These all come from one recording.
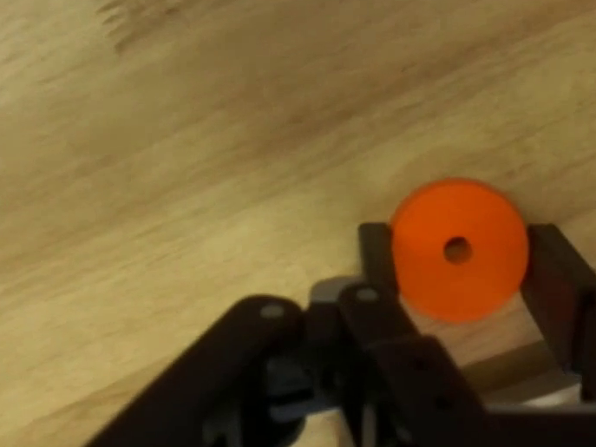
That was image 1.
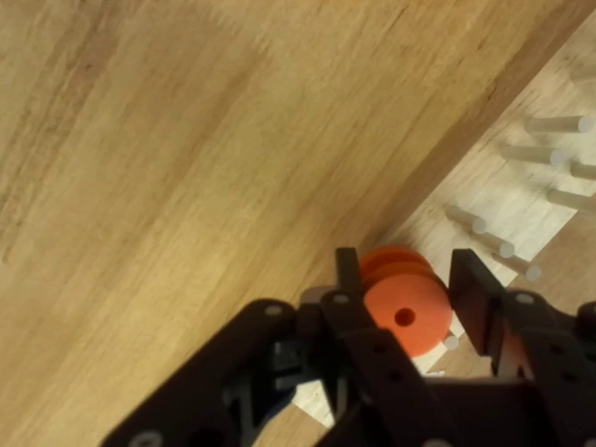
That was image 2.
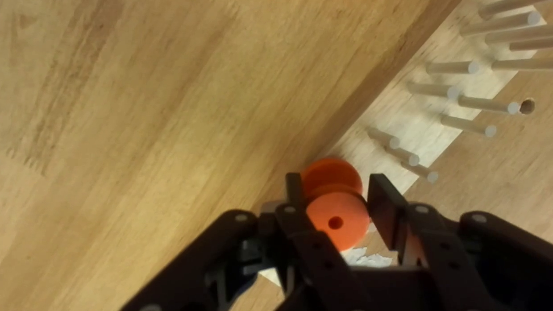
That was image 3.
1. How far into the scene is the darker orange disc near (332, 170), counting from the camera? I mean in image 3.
About 18.3 centimetres.
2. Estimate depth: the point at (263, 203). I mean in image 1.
About 17.1 centimetres.
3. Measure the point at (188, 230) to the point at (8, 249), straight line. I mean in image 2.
About 7.4 centimetres.
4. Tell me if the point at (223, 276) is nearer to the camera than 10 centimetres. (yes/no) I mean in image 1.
No.
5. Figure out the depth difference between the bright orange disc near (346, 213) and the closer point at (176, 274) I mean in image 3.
About 7.2 centimetres.
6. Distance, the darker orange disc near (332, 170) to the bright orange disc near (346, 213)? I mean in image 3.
About 2.9 centimetres.
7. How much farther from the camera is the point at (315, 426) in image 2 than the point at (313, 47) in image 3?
3.4 centimetres.
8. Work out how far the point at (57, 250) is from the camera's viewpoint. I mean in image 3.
About 19.3 centimetres.
